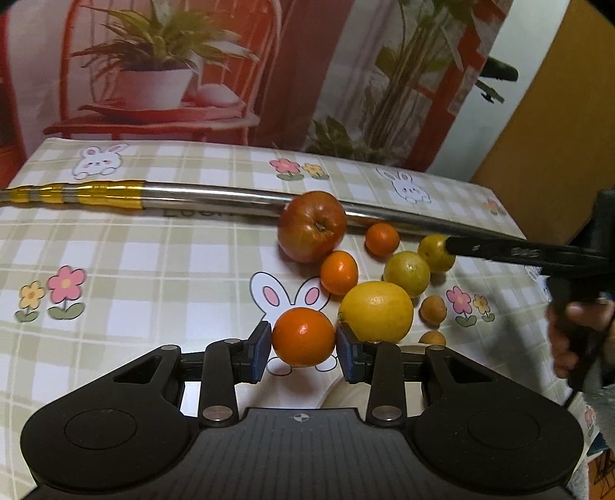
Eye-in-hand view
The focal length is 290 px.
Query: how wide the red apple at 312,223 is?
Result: 66 mm
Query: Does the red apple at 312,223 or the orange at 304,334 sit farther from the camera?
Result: the red apple
